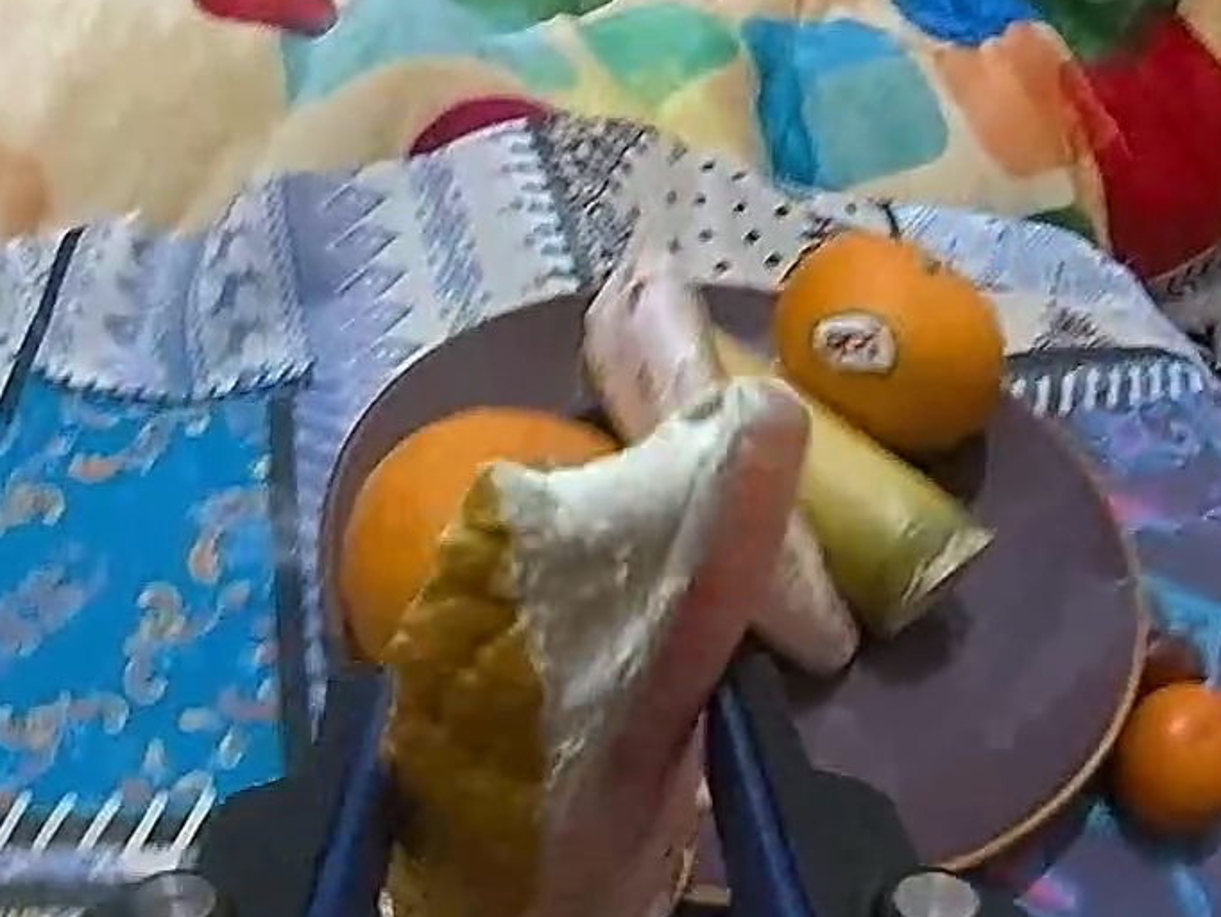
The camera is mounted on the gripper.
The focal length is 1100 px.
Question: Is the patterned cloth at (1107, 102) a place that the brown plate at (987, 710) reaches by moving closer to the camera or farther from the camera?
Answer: farther

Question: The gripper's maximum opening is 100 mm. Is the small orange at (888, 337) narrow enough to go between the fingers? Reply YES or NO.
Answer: YES

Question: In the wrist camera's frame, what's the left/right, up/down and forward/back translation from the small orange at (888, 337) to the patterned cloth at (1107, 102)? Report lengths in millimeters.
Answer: right 263, up 176, forward 354

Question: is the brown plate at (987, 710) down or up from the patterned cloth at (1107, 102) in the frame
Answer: down

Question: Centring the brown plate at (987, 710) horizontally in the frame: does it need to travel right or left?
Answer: left

